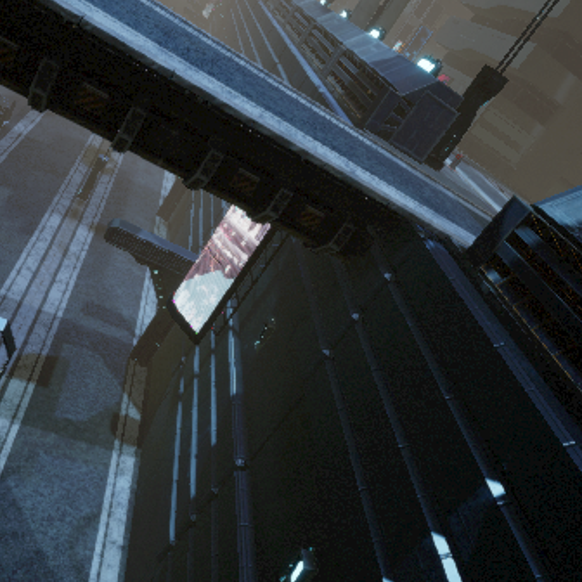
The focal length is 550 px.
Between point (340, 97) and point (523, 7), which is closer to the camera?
point (340, 97)

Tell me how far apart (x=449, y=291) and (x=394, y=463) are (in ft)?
8.02

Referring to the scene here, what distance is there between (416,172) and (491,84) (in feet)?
12.6

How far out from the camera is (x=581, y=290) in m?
6.55

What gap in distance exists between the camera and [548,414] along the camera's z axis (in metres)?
5.83

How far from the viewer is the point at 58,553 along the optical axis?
1445 centimetres

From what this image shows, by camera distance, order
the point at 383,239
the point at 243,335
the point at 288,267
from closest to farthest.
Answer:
the point at 383,239 < the point at 288,267 < the point at 243,335

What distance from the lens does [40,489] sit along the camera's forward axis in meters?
15.4

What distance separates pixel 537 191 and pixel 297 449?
28657 mm

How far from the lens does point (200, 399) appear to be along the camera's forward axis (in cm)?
1482

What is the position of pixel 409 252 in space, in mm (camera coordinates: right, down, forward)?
(2004, -691, 9256)

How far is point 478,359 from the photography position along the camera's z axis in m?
6.90

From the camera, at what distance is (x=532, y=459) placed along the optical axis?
5.76 meters

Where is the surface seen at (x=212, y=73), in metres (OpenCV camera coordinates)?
(-1.24, -3.46, 8.49)

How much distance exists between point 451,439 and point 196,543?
692 cm

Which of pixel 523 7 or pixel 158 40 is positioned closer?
pixel 158 40

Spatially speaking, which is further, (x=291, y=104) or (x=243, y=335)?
(x=243, y=335)

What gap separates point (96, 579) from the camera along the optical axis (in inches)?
571

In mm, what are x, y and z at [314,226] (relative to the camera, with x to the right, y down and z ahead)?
(428, -1195, 9801)

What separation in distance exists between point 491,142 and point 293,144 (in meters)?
26.2

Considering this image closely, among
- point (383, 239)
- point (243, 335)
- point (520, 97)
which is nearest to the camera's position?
point (383, 239)

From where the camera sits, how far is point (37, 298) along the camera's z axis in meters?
20.6

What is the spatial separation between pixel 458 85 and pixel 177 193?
18150mm
